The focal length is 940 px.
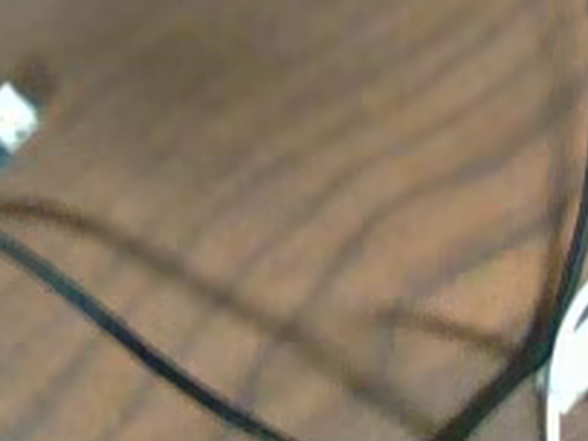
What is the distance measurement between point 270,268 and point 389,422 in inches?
2.04

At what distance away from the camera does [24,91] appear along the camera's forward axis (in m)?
0.265

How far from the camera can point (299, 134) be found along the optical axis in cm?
26.8

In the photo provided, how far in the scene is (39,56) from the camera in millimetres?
268

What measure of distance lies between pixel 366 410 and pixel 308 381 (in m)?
0.017

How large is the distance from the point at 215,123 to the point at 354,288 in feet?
0.197

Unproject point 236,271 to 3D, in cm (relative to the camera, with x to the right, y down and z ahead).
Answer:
(-1.6, 1.4, 25.8)

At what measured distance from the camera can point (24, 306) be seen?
0.826ft

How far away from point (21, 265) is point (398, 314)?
0.104 m

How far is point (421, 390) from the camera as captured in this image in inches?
10.03

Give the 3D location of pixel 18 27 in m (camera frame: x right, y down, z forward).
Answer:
(-0.080, -0.056, 0.269)

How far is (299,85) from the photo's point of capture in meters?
0.271

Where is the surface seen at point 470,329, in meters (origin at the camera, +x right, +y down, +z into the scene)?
(0.047, 0.030, 0.259)

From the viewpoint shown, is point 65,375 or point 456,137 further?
point 456,137

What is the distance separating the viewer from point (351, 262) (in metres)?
0.261

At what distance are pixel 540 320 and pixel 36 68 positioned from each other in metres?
0.156

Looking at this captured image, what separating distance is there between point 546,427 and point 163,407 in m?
0.101

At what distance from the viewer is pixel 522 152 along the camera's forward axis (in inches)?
10.68

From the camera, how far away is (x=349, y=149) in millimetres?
268
